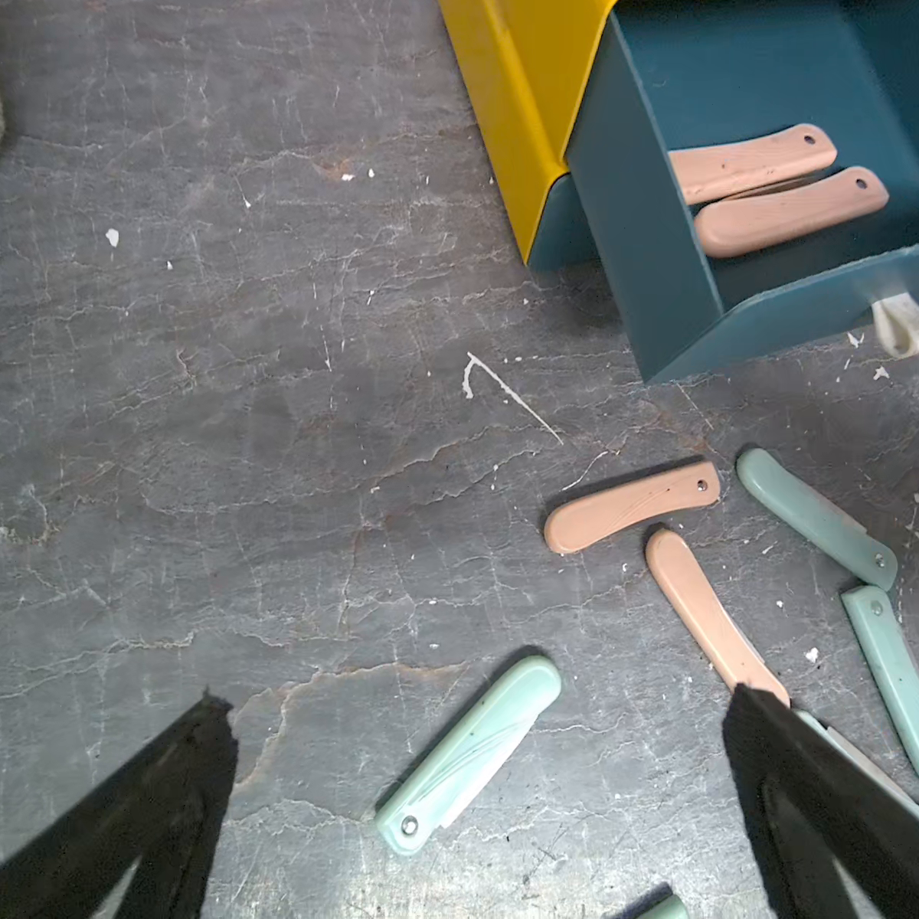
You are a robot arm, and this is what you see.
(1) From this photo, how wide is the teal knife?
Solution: 1.1 in
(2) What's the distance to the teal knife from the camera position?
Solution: 8.9 in
